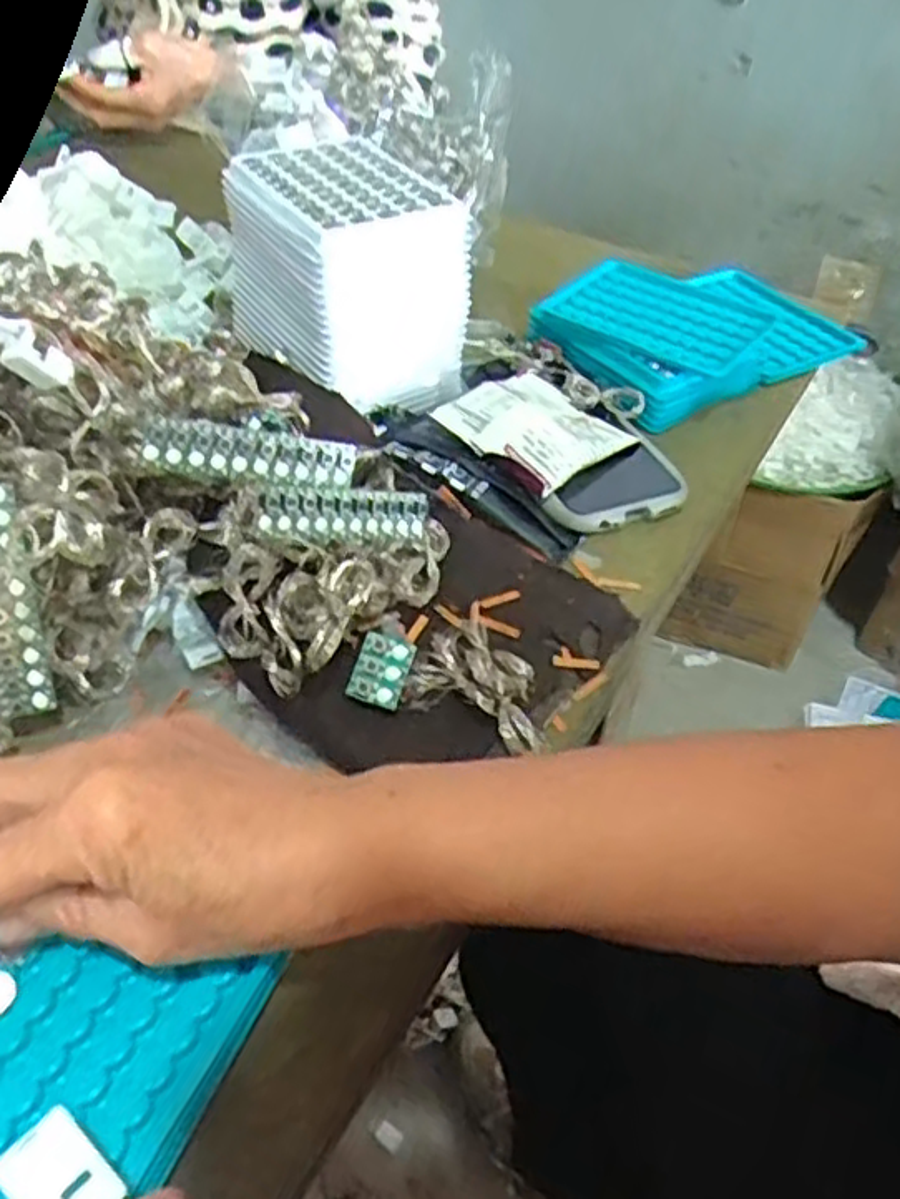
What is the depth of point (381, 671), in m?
0.391
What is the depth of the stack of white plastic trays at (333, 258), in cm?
54.5
